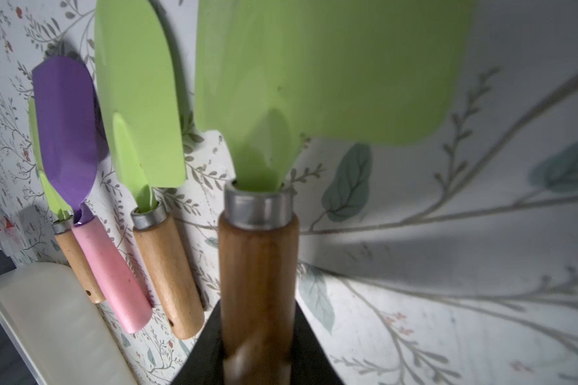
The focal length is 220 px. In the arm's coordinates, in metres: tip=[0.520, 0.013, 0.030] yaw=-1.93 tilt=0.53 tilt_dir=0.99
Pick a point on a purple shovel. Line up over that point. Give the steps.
Purple shovel: pixel (63, 83)
Spot straight below the gripper: (279, 281)
Gap right in the picture ≈ -0.139 m
Gap up in the picture ≈ 0.088 m
Picture right, in the arm's axes = (cos(yaw), sin(yaw)) = (cos(-1.93), sin(-1.93)) = (-0.352, -0.936)
Picture up, in the arm's axes = (-sin(yaw), cos(yaw)) = (0.936, -0.352)
Move = gap right * picture right + gap up * picture up = -0.139 * (-0.352, -0.936) + 0.088 * (0.936, -0.352) = (0.131, 0.099) m
Goal = tip + move = (0.520, 0.013) + (0.131, 0.099) = (0.651, 0.112) m
Distance to move = sqrt(0.131^2 + 0.099^2) = 0.164 m
Lined up already (within 0.02 m)? 0.164 >= 0.02, so no
